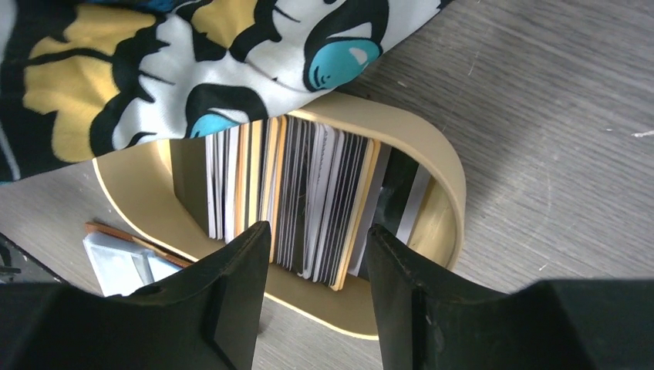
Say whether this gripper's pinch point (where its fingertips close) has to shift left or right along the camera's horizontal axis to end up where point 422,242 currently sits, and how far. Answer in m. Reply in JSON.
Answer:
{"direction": "right", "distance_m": 0.049}

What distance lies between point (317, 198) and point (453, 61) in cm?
7.9

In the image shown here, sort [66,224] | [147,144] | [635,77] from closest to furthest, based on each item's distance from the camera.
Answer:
1. [635,77]
2. [147,144]
3. [66,224]

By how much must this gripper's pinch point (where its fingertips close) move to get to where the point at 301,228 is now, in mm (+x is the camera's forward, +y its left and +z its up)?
(13, 7, -1)

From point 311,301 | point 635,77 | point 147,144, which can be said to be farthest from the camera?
point 147,144

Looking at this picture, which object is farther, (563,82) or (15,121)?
(563,82)

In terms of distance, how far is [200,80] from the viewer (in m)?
0.108

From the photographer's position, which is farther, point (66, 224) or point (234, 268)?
point (66, 224)

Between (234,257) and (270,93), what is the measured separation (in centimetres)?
5.3

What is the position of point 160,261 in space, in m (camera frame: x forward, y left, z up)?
(0.266, 0.130, -0.058)

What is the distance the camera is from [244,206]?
0.562 ft

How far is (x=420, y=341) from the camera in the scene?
0.227 feet

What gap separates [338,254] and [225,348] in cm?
8.5

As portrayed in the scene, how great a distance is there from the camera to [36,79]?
0.240 ft

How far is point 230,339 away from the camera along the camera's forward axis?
0.283ft

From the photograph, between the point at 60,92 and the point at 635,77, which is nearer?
the point at 60,92

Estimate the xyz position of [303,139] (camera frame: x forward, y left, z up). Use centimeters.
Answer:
(14.0, 0.8, 2.1)

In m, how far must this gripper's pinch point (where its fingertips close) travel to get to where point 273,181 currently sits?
0.030

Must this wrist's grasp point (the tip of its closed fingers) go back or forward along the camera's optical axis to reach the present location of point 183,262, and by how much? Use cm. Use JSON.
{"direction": "forward", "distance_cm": 11.2}

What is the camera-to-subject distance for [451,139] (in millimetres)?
142

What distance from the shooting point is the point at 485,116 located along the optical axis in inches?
5.20

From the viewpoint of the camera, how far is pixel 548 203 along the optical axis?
5.37 inches

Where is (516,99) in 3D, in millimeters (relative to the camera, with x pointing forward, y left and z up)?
(125, -73, 34)

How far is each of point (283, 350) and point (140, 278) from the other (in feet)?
0.445

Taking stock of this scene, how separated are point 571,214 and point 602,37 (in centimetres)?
6.7

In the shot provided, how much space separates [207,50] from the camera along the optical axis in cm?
10.3

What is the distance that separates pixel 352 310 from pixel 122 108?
131 mm
